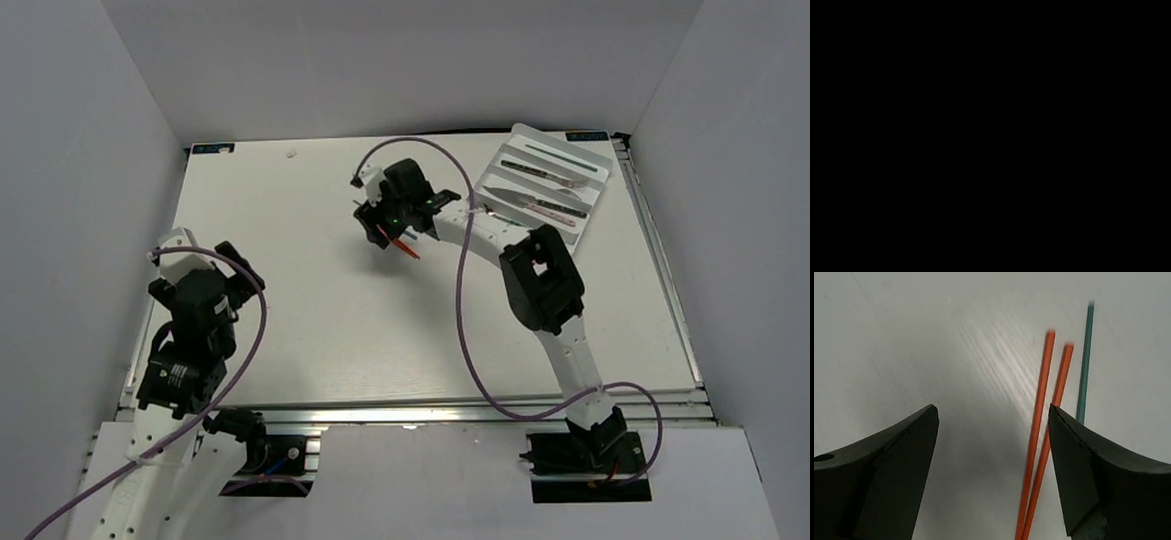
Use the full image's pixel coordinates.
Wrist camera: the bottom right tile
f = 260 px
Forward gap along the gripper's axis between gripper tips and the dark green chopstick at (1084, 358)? 85 mm.
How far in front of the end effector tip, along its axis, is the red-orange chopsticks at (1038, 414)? 41 mm.
